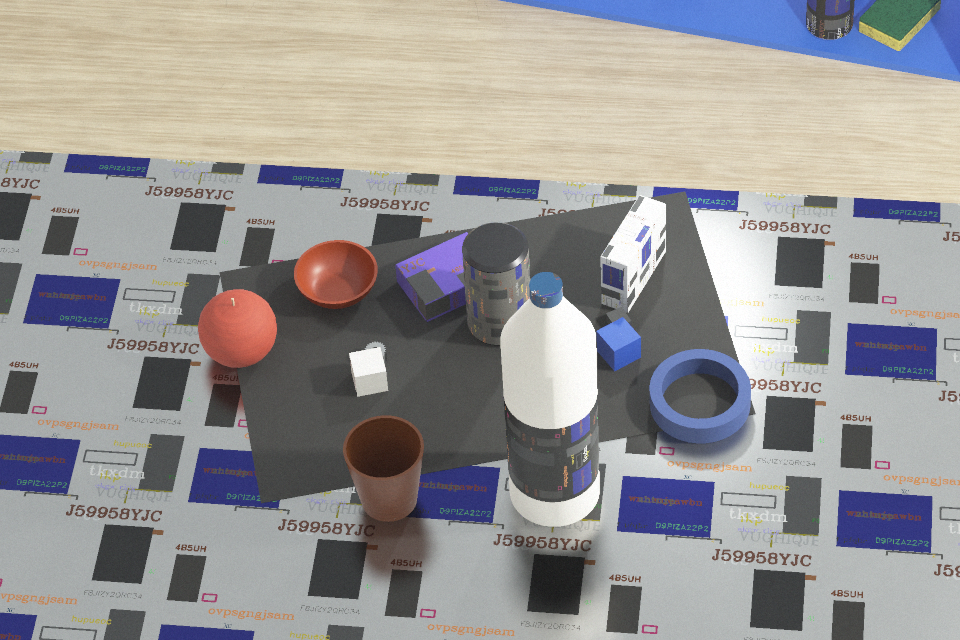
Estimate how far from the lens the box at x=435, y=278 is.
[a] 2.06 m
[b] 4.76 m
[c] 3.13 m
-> [c]
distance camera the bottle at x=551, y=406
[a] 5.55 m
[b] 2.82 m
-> [b]
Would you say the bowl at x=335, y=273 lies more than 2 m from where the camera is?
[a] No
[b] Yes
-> [b]
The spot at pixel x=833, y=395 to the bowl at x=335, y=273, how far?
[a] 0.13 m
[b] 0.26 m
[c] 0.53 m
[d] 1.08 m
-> [c]
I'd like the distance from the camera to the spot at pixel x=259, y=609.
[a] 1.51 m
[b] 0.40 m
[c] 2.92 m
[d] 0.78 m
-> [c]
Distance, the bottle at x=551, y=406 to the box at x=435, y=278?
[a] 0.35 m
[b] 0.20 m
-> [a]
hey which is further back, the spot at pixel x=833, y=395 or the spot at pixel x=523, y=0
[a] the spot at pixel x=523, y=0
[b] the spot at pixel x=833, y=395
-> [a]
